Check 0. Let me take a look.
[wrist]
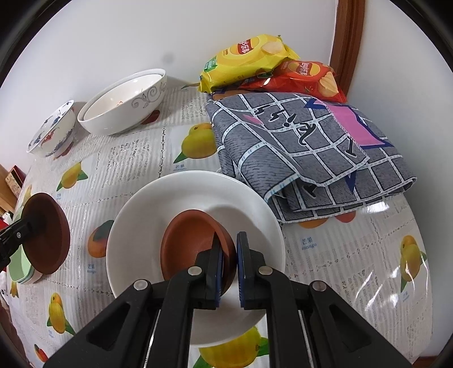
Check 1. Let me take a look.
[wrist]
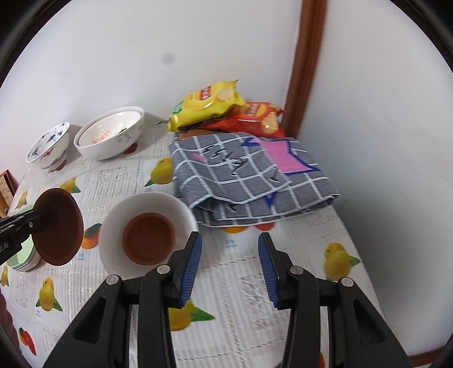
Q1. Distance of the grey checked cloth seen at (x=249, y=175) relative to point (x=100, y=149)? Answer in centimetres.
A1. 30.2 centimeters

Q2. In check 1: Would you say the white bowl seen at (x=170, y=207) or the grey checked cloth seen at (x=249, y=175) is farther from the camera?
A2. the grey checked cloth

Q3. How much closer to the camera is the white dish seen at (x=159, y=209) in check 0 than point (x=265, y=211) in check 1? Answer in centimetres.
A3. 12.4 centimeters

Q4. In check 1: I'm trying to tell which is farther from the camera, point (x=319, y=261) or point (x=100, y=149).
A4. point (x=100, y=149)

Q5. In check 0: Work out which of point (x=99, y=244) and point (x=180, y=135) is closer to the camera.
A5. point (x=99, y=244)

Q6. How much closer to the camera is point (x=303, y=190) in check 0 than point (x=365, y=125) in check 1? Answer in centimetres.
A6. 12.7 centimeters

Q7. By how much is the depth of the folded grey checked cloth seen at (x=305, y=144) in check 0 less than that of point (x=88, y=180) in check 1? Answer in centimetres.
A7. 9.5 centimeters

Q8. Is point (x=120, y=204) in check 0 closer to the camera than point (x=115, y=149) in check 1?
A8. yes

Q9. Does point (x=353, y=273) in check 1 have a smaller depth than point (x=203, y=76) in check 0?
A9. yes

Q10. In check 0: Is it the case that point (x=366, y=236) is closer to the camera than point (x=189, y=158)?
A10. yes

